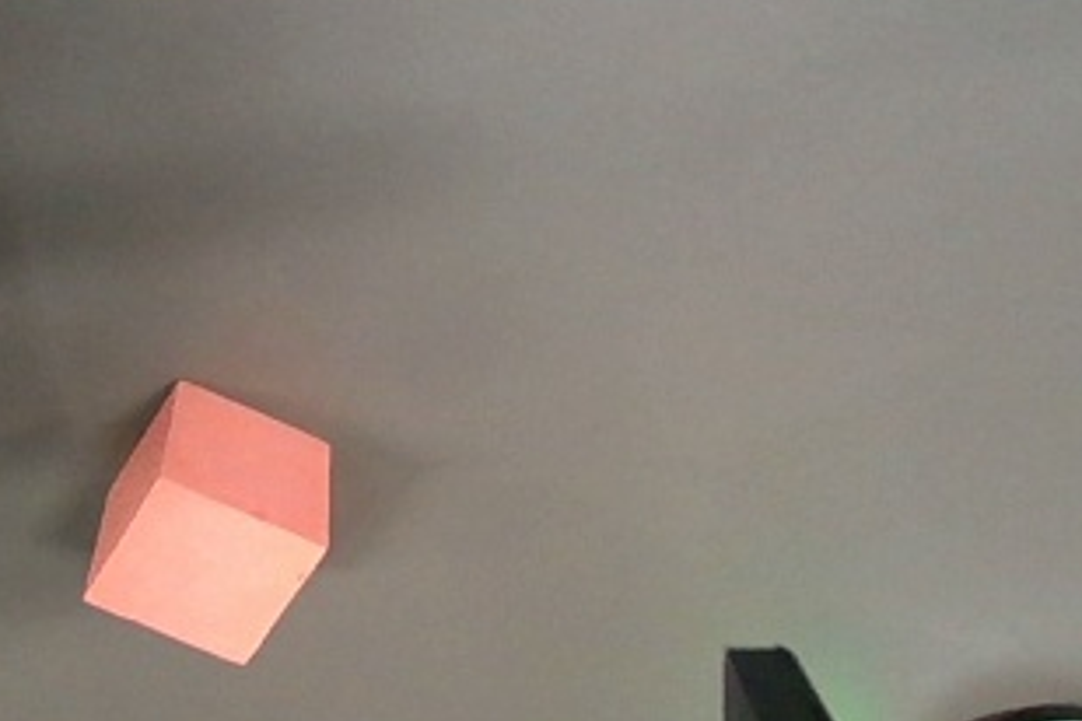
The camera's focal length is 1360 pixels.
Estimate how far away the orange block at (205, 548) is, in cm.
45.7
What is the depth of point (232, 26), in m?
0.430
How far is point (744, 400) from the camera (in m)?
0.499
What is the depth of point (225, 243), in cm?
46.3
